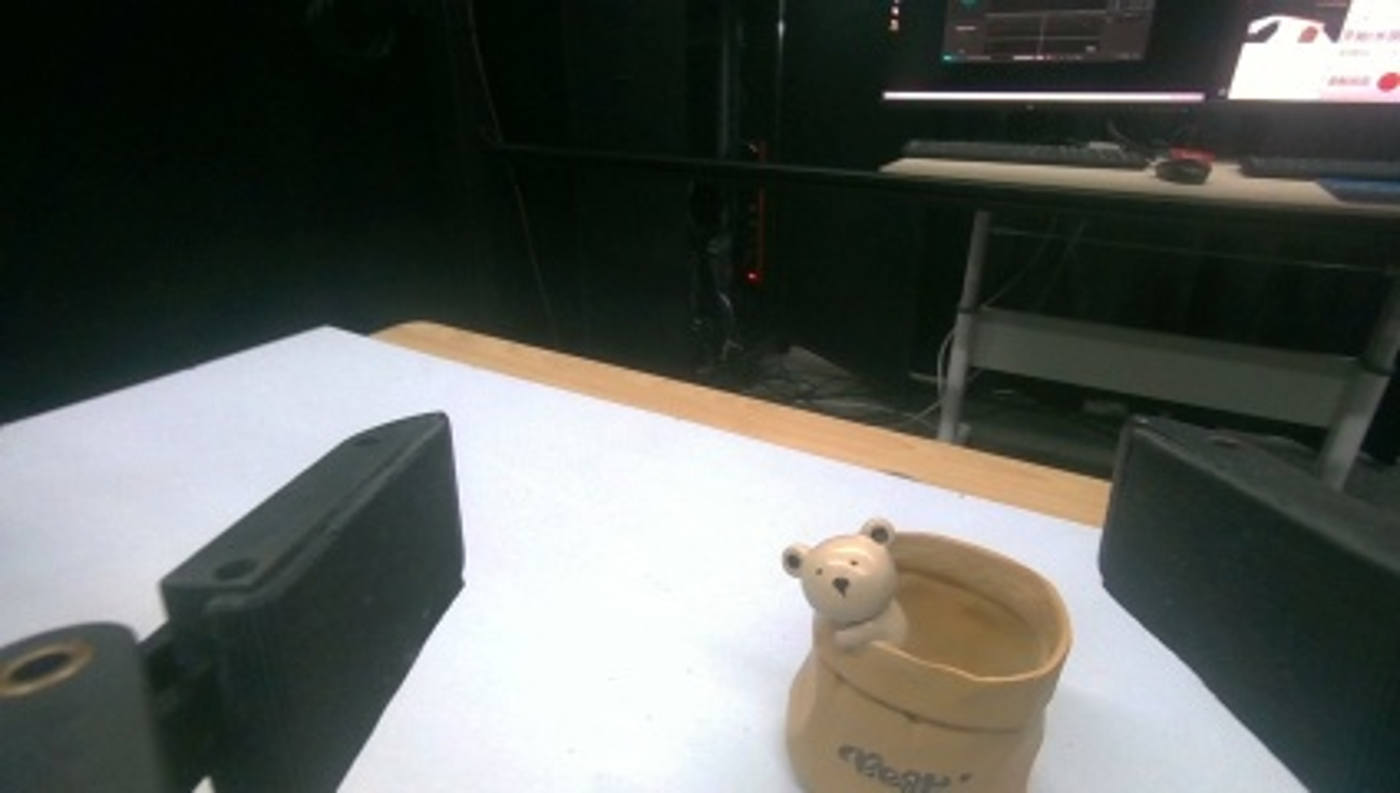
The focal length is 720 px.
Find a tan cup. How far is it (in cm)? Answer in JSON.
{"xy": [916, 718], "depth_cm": 21.3}
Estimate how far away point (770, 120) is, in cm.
209.5
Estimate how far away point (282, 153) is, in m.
1.182
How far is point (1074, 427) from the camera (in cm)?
195.2
